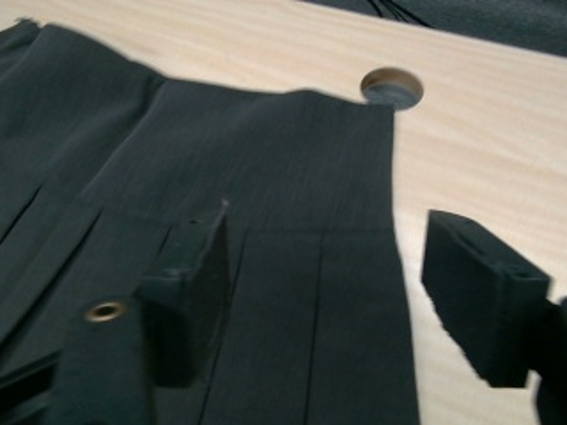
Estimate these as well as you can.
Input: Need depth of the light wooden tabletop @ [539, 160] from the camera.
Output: approximately 264 mm
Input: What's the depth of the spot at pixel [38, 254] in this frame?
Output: approximately 250 mm
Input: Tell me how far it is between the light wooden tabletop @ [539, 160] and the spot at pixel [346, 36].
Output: approximately 191 mm
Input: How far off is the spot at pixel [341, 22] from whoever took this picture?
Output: approximately 355 mm
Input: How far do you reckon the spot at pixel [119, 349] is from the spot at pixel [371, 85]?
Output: approximately 302 mm
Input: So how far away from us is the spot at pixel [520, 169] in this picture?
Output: approximately 262 mm
